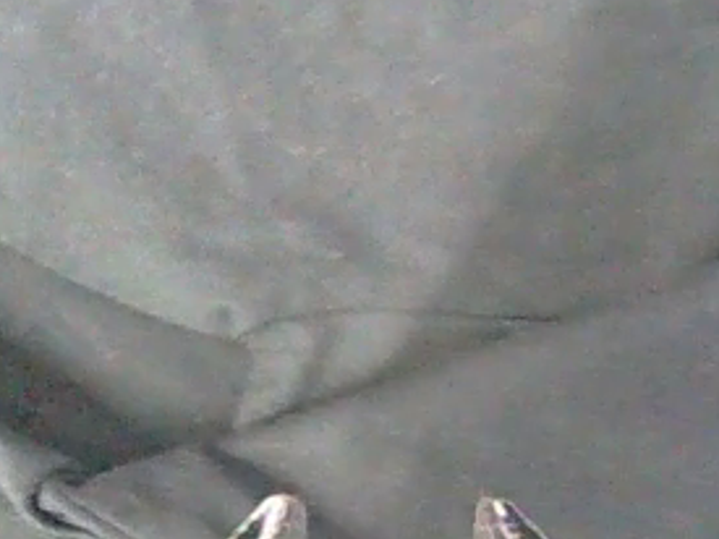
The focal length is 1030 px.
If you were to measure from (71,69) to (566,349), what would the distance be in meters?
0.102

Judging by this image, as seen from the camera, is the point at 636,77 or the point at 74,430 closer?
the point at 636,77

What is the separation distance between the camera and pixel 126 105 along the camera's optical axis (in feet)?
0.626

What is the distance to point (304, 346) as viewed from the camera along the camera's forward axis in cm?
18.7

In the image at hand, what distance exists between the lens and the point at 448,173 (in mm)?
178

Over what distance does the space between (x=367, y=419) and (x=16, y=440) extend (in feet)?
0.217

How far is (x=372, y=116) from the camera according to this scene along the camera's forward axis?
18.1 cm

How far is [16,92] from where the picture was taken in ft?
0.642

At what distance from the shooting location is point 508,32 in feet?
0.572

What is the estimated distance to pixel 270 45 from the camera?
7.24 inches

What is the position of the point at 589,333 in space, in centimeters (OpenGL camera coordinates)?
(4.0, -1.1, -17.5)

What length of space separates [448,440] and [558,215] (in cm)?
4.4

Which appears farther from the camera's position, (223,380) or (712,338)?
(223,380)

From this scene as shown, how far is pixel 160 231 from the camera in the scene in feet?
0.627

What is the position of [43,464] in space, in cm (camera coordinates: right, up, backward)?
(-5.7, -3.5, -18.4)

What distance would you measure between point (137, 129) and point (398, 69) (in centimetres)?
4.9

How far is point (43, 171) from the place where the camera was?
7.70 inches

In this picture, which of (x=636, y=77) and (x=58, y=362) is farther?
(x=58, y=362)

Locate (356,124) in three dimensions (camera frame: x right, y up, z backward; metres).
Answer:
(0.000, 0.025, -0.181)

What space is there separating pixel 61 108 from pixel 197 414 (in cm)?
6.1

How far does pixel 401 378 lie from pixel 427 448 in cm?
1.4
